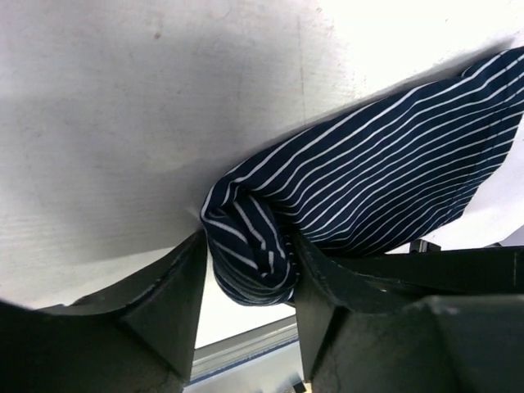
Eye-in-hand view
**Question:** What is the lateral distance, with direction, from the gripper tips to the striped cloth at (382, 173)?
(A) left 6.6 centimetres
(B) right 6.6 centimetres
**Answer:** B

**Question:** Ignoring left-right and up-down, how far ahead of the fingers along the gripper's pointing direction is the striped cloth?
(A) 5.0 centimetres
(B) 3.2 centimetres
**Answer:** B

